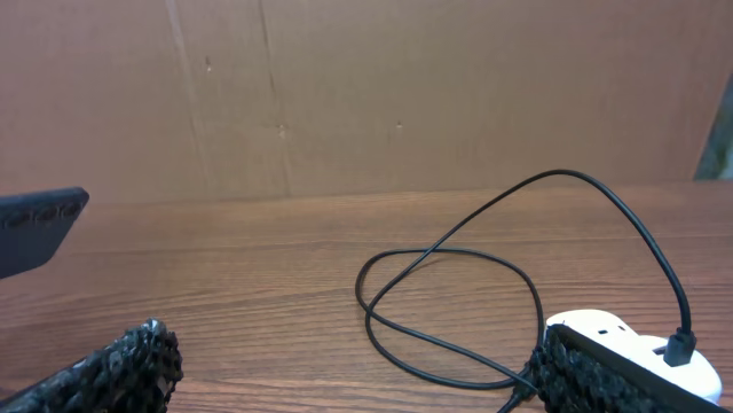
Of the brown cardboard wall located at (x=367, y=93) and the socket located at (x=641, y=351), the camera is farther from the brown cardboard wall.
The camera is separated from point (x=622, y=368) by 69 mm.
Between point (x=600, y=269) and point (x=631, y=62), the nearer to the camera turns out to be point (x=600, y=269).
